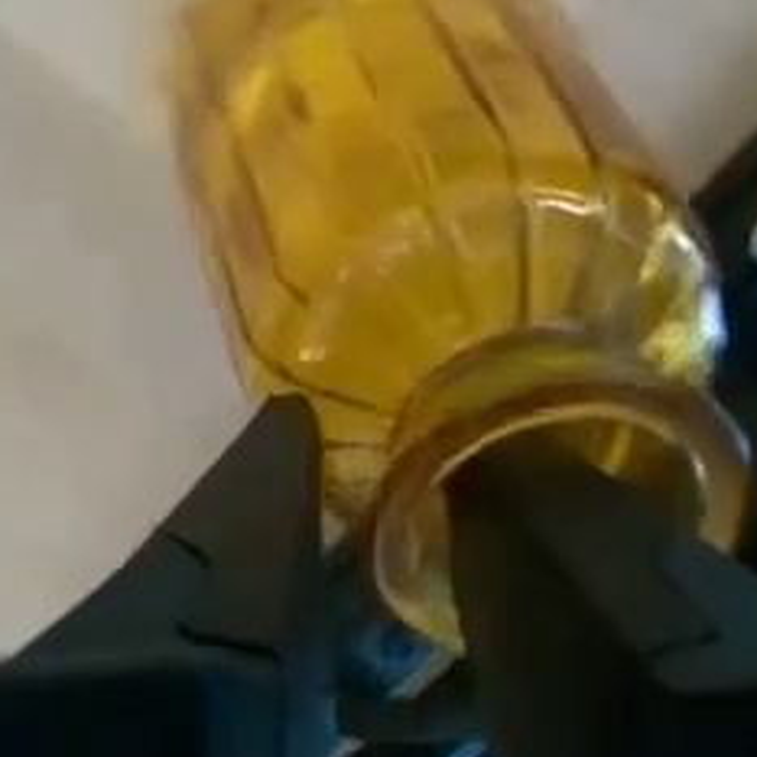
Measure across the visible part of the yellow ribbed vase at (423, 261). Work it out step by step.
True span ≈ 5.0 cm
Edge pixels: (232, 335), (654, 174)
Span in the image = √((654 − 232)² + (335 − 174)²) = 452 px
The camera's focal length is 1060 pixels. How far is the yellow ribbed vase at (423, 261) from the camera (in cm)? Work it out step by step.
Distance from the camera = focal length × true span ÷ span in the image = 1060 × 5.0 ÷ 452 = 11.7 cm
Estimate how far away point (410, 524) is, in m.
0.094
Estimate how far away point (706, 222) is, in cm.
19.9
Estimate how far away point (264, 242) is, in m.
0.124
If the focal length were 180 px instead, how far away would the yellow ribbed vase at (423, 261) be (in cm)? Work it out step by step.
Distance from the camera = focal length × true span ÷ span in the image = 180 × 5.0 ÷ 452 = 2.0 cm
